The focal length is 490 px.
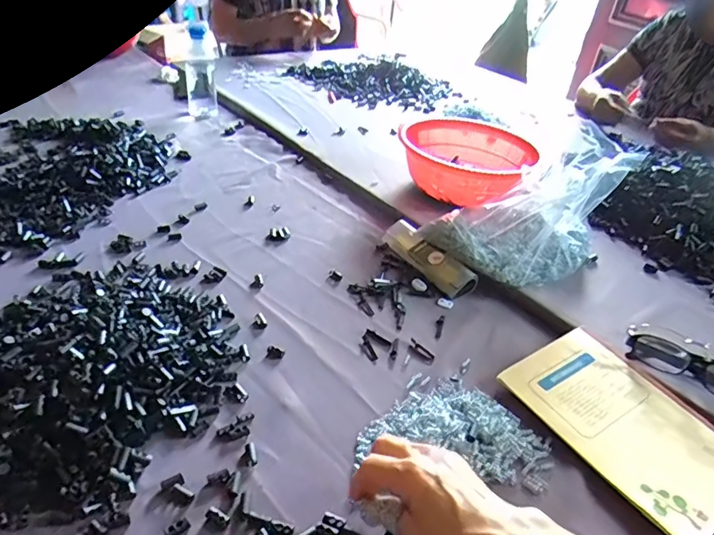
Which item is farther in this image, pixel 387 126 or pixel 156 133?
pixel 387 126

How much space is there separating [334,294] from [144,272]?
24.2 centimetres

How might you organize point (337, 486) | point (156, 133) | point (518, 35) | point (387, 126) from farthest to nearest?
point (518, 35)
point (387, 126)
point (156, 133)
point (337, 486)

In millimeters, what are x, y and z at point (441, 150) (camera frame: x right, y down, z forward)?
(166, -231, 972)

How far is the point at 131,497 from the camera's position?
0.389m

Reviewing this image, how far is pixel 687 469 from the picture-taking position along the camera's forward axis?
0.449 meters

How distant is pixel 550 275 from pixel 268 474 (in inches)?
17.85

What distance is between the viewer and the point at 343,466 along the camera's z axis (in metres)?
0.431

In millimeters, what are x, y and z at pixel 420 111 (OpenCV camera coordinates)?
(163, -401, 1268)

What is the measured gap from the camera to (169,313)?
545 mm

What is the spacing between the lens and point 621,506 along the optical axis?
0.418 metres

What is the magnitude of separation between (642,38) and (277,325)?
1.548 meters

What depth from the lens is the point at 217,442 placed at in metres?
0.438

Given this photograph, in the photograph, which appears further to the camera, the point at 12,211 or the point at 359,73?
the point at 359,73

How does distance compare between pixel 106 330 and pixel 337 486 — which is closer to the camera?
pixel 337 486

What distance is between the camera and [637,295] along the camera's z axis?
669 mm

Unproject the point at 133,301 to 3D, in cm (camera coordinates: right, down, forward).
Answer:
(-24.9, 3.8, 54.9)

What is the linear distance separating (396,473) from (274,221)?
49.8 cm

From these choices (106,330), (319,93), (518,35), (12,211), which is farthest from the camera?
(518,35)

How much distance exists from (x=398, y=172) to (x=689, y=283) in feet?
1.575

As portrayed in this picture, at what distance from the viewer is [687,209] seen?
788mm

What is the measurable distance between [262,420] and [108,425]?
129mm

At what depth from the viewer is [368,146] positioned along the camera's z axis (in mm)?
1029
